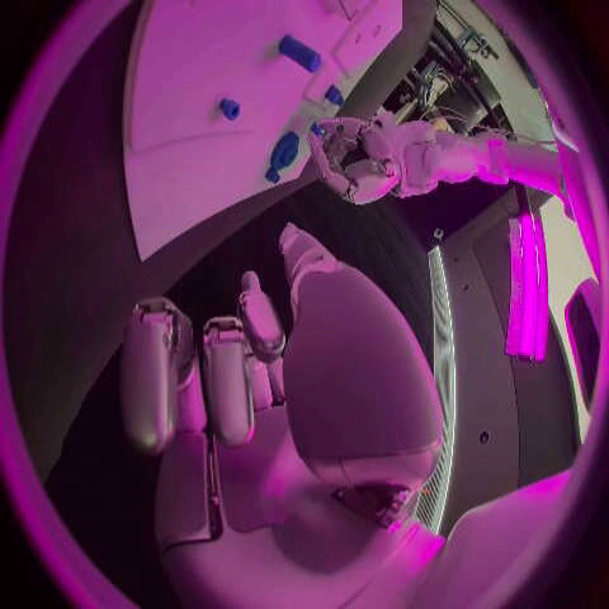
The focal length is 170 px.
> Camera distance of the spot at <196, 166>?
Approx. 5.2 in
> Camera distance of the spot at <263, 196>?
Approx. 13.6 in
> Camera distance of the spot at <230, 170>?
Approx. 7.3 in
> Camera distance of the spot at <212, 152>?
Approx. 5.4 in
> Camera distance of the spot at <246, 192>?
Approx. 10.3 in
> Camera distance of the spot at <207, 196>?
Approx. 7.1 in
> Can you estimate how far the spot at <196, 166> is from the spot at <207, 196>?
Approx. 2.0 in
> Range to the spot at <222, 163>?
Approx. 6.4 in
